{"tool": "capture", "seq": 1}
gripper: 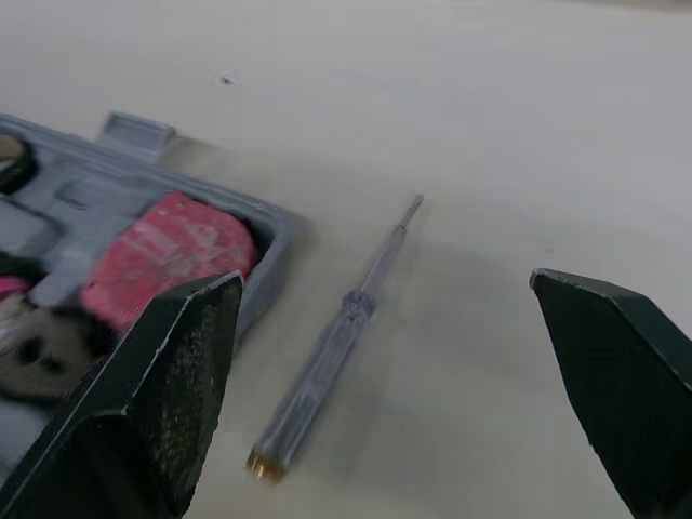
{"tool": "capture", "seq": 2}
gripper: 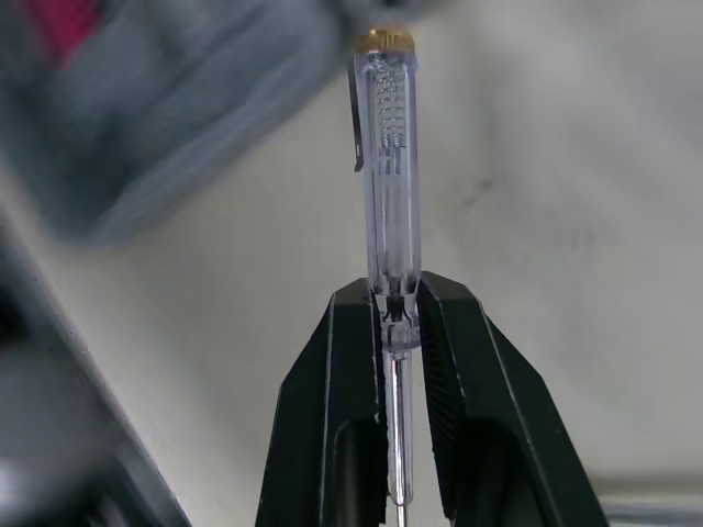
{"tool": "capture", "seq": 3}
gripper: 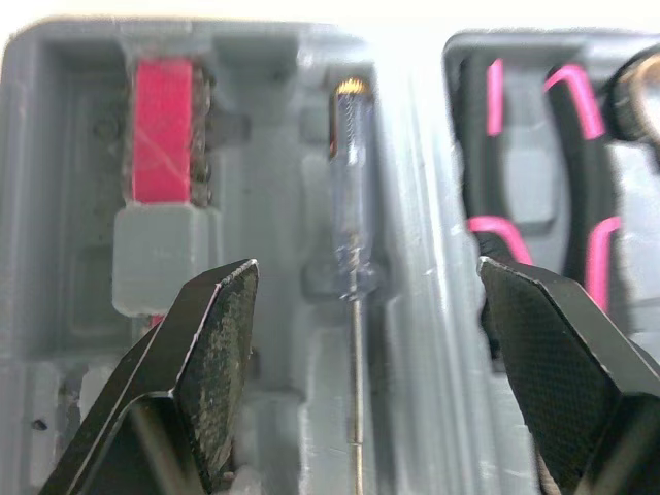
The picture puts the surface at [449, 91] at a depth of 13.3 cm.
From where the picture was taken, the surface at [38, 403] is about 10.7 cm away.
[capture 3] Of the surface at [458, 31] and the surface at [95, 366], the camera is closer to the surface at [95, 366].
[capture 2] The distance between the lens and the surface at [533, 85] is 14.4 cm.
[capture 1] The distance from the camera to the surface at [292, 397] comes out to 14.9 cm.
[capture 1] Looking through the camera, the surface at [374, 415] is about 14.3 cm away.
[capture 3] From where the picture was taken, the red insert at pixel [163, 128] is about 11.9 cm away.
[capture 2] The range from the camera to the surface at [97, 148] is 15.8 cm.
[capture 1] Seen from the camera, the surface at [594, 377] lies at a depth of 7.6 cm.
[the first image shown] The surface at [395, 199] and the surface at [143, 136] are 14.3 cm apart.
